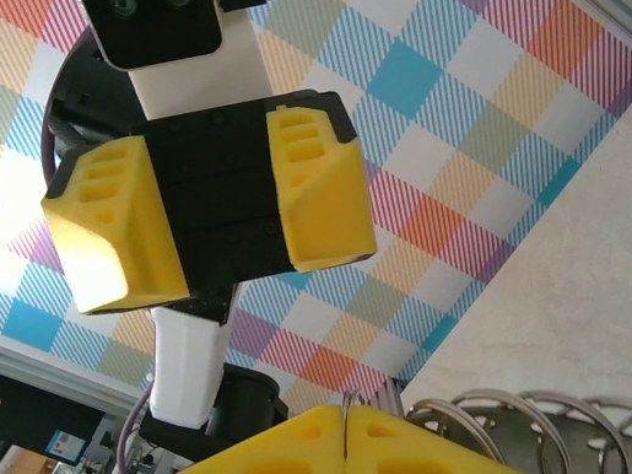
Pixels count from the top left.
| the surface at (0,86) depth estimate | 72.5 cm |
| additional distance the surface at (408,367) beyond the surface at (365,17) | 25.3 cm |
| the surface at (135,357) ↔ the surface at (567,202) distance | 80.2 cm |
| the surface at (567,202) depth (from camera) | 71.2 cm |
